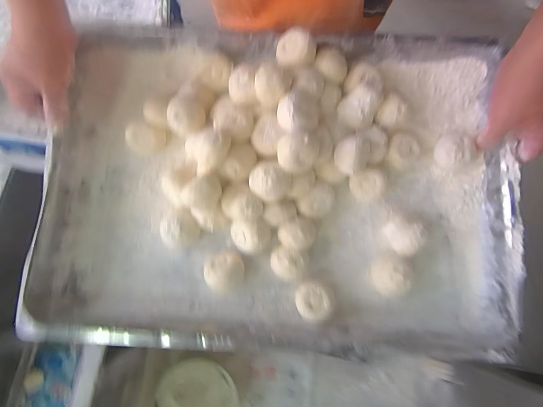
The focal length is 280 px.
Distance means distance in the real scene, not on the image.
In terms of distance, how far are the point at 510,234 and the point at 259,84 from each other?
0.35m

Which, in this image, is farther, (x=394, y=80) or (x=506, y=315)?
(x=394, y=80)

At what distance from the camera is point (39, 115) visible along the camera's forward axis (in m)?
0.36

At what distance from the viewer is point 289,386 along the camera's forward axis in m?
0.83

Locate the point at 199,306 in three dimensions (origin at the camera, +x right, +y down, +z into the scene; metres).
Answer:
(-0.093, 0.134, 0.368)

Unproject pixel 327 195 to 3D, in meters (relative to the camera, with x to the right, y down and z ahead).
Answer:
(0.073, -0.011, 0.367)

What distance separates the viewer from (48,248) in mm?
354

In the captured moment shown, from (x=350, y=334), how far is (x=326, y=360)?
2.067 feet

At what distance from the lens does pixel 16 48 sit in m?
0.31

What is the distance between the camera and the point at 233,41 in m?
0.38

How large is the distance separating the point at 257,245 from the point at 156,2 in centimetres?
69.4

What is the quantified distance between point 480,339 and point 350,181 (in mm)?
239

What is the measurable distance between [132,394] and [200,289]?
0.66 metres

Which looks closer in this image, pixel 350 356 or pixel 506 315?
pixel 506 315

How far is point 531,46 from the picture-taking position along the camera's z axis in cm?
29.3

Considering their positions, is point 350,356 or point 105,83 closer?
point 105,83

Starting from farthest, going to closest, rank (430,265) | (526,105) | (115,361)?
(115,361) > (430,265) > (526,105)

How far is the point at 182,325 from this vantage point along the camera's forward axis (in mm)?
334

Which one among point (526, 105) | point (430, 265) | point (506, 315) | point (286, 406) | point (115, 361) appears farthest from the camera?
point (286, 406)

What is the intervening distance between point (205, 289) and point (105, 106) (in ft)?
0.99

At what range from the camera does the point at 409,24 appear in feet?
4.46

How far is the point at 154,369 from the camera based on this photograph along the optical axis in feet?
2.64

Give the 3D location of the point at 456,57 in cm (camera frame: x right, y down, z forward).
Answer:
(24.6, -19.5, 37.9)
